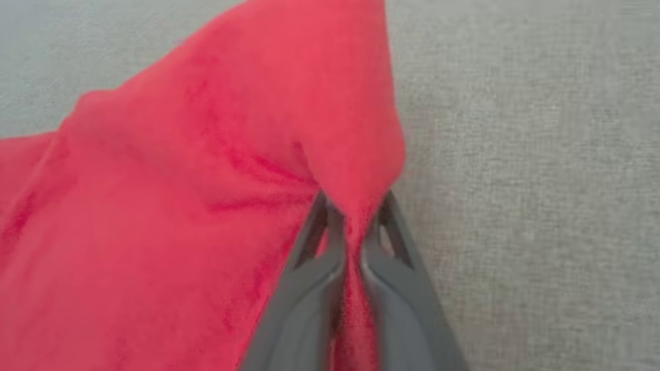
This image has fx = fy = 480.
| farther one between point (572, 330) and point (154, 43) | point (154, 43) |
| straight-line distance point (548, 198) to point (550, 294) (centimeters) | 3.5 |
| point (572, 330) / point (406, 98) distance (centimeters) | 11.3 |
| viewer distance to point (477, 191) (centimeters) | 17.0 |
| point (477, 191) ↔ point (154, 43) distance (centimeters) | 22.4 |
